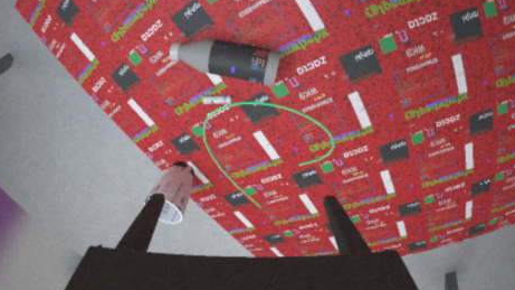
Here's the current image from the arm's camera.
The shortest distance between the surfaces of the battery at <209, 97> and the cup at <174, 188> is 173 mm.
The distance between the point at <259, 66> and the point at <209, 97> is 131 mm.
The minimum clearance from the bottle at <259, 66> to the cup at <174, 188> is 242 mm.
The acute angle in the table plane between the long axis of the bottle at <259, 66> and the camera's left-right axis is 9°.
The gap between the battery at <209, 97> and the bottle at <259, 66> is 50 mm.
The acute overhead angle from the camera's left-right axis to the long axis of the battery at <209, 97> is 5°.
